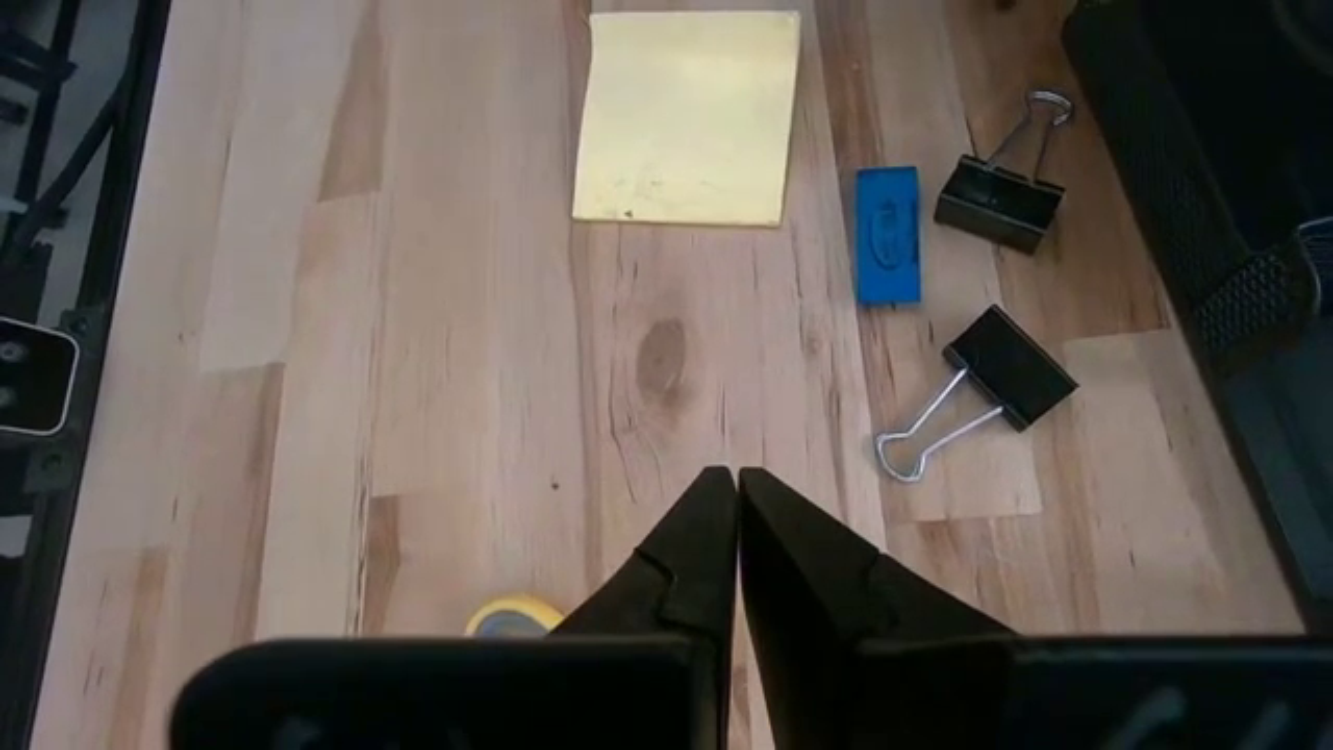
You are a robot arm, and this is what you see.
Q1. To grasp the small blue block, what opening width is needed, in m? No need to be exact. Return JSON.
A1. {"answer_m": 0.02}

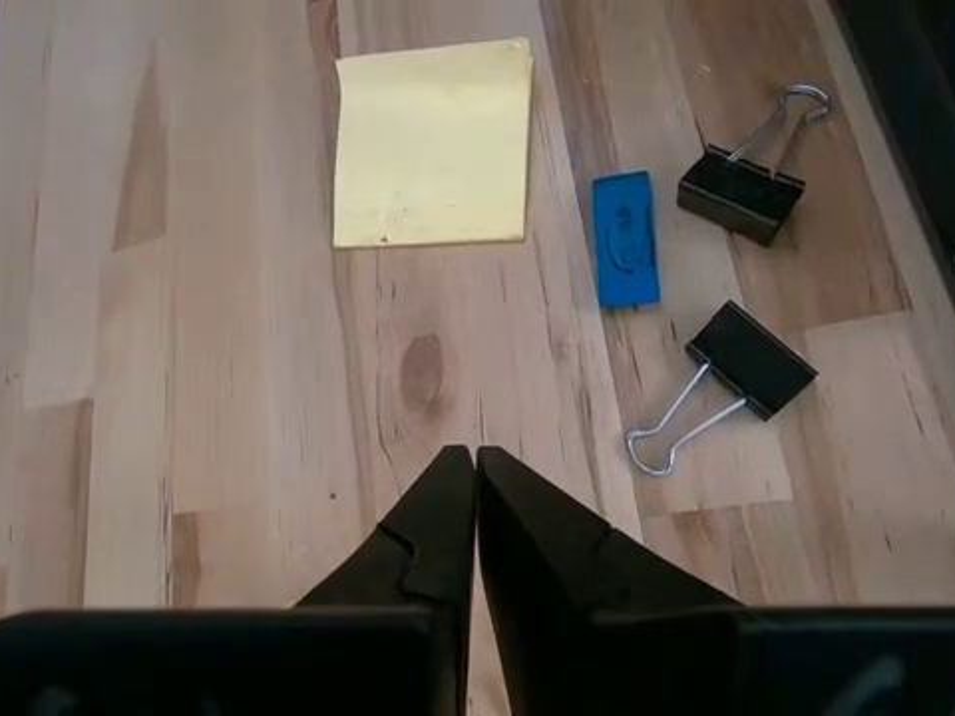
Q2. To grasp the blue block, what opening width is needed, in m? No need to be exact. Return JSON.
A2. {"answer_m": 0.02}

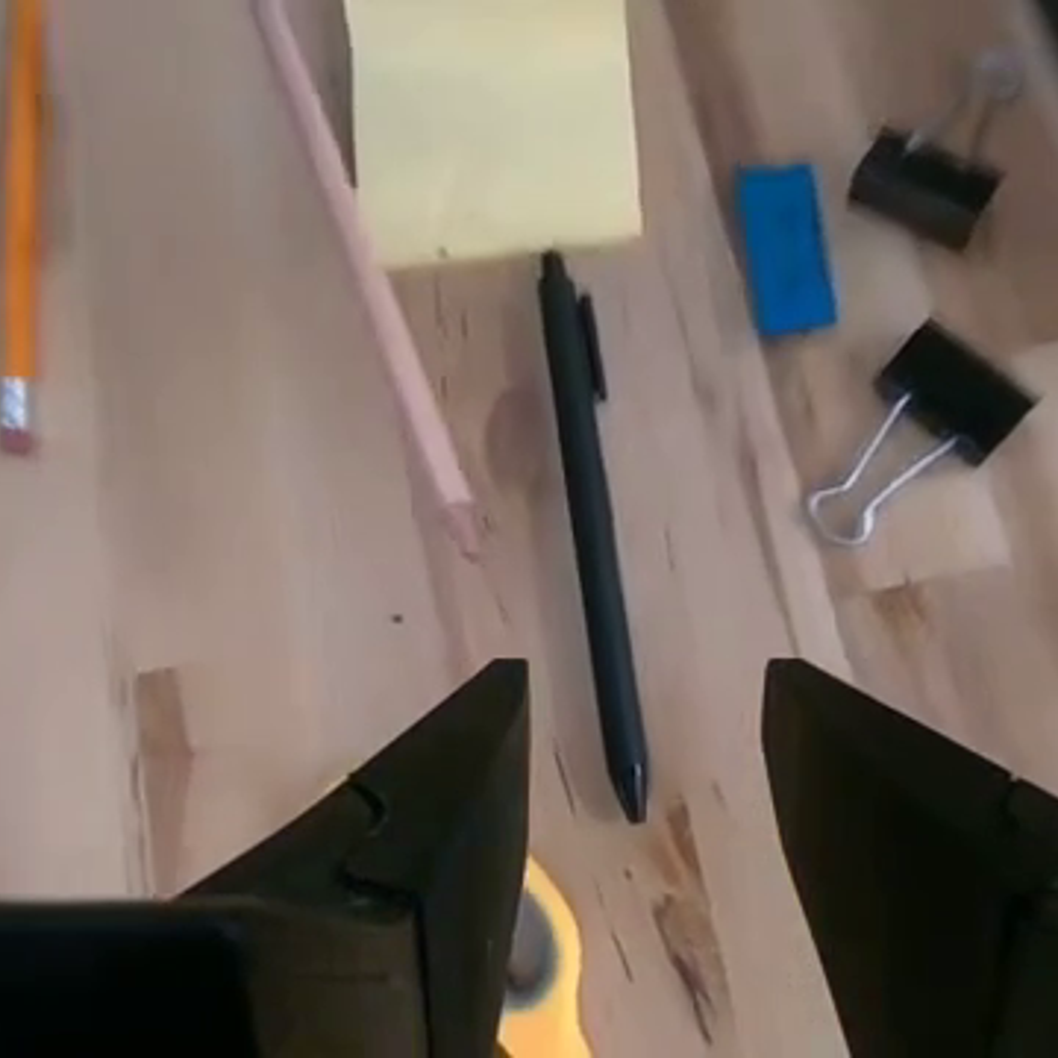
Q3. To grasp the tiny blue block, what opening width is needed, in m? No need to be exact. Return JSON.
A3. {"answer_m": 0.02}

